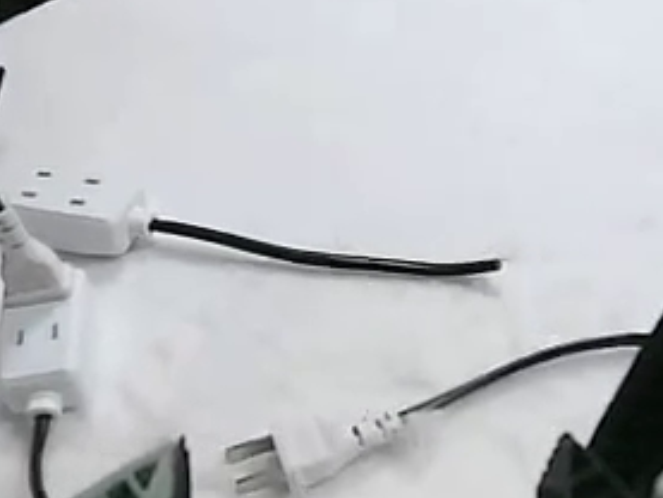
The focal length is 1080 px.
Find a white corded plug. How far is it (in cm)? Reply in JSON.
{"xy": [305, 451], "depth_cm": 31.8}
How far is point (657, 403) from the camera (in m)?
0.131
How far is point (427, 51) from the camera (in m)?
0.471
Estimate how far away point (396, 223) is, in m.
0.395
